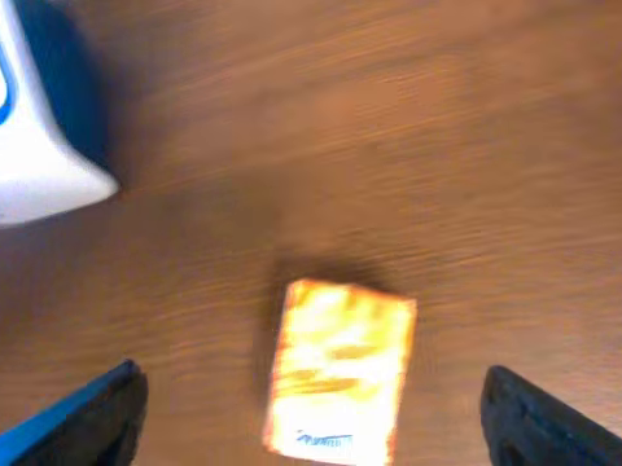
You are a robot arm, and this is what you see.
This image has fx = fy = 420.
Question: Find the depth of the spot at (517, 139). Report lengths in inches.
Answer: 8.3 in or so.

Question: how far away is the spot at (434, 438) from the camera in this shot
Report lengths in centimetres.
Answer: Maybe 19.7 cm.

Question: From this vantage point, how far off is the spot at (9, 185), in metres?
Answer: 0.209 m.

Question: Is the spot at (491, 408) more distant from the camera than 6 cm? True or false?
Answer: True.

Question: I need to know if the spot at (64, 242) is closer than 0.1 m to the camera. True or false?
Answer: False.

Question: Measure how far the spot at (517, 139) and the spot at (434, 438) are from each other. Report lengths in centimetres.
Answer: The distance is about 15.2 cm.

